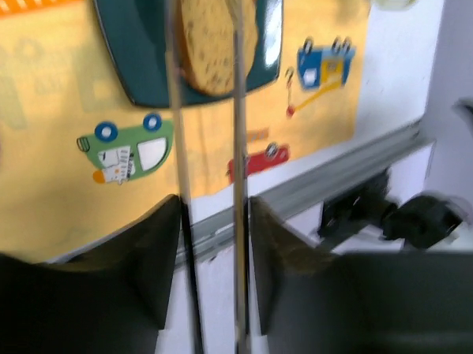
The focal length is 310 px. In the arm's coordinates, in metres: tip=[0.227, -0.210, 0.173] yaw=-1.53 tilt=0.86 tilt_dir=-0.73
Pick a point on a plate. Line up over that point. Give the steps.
Plate: pixel (129, 1)
Where the gripper would land: (106, 142)
Gap right in the picture ≈ 0.019 m
Gap up in the picture ≈ 0.108 m
Picture right, in the arm's axes = (cos(yaw), sin(yaw)) = (cos(-1.53), sin(-1.53)) = (0.041, -0.999)
Picture up, in the arm's axes = (-sin(yaw), cos(yaw)) = (0.999, 0.041)
Move = gap right × picture right + gap up × picture up = 0.019 × (0.041, -0.999) + 0.108 × (0.999, 0.041) = (0.109, -0.015) m
Goal = tip + move = (0.227, -0.210) + (0.109, -0.015) = (0.336, -0.225) m
Distance to move = √(0.109² + (-0.015)²) = 0.110 m
Lined up before moving (within 0.02 m)? 0.110 ≥ 0.02, so no
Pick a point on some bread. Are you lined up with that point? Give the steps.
Bread: pixel (204, 27)
Where the gripper would land: (106, 142)
Gap right in the picture ≈ 0.078 m
Gap up in the picture ≈ 0.093 m
Picture right, in the arm's axes = (cos(yaw), sin(yaw)) = (cos(-1.53), sin(-1.53)) = (0.041, -0.999)
Picture up, in the arm's axes = (-sin(yaw), cos(yaw)) = (0.999, 0.041)
Move = gap right × picture right + gap up × picture up = 0.078 × (0.041, -0.999) + 0.093 × (0.999, 0.041) = (0.096, -0.074) m
Goal = tip + move = (0.227, -0.210) + (0.096, -0.074) = (0.323, -0.284) m
Distance to move = √(0.096² + (-0.074)²) = 0.121 m
Lined up (within 0.02 m)? 0.121 ≥ 0.02, so no
